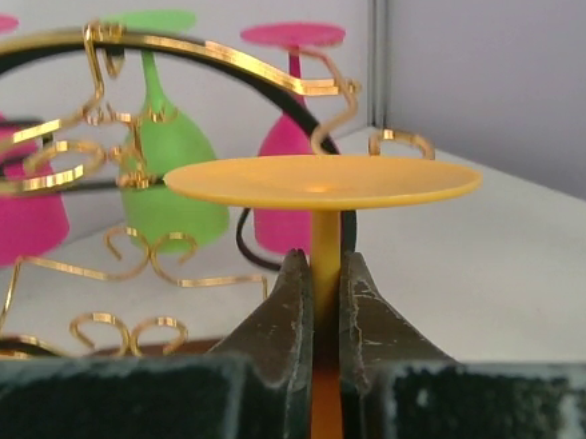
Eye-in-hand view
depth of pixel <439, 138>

86 centimetres

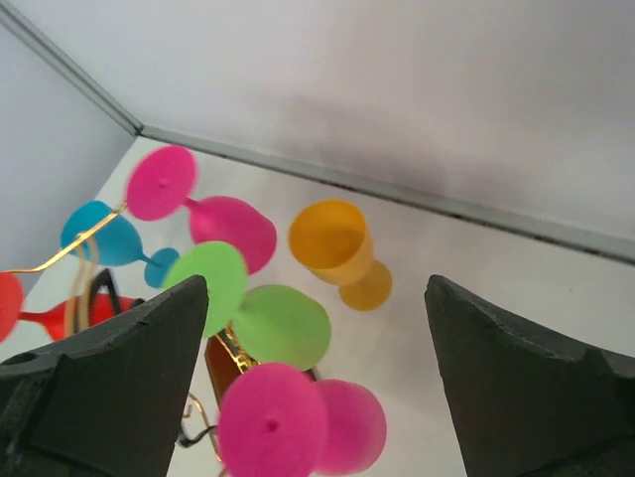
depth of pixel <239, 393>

25 centimetres

